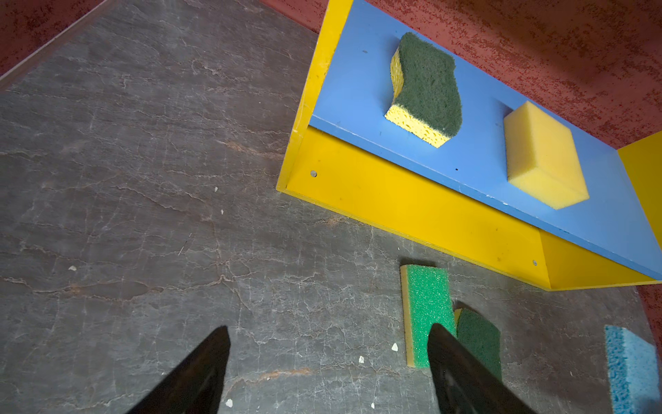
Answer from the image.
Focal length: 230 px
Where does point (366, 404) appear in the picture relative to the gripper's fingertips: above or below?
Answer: In the picture, point (366, 404) is below the gripper's fingertips.
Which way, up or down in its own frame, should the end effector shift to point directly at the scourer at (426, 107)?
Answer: To aim directly at the scourer at (426, 107), the end effector must shift, in its own frame, up.
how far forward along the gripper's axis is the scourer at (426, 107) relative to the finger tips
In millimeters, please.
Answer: 168 millimeters along the approach axis.
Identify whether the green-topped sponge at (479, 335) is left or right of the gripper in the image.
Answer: The green-topped sponge at (479, 335)? right.
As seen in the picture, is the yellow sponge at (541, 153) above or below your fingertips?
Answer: The yellow sponge at (541, 153) appears above the fingertips in the picture.
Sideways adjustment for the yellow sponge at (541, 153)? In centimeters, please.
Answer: Close to 22 centimeters to the right.
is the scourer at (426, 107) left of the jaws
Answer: no
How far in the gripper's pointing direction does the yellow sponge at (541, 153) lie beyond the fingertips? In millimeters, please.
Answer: 173 millimeters.
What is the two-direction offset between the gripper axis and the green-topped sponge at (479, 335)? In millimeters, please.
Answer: The gripper should go 204 millimeters to the right and 197 millimeters down.
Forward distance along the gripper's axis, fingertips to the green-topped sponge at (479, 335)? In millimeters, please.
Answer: Still 141 millimeters.
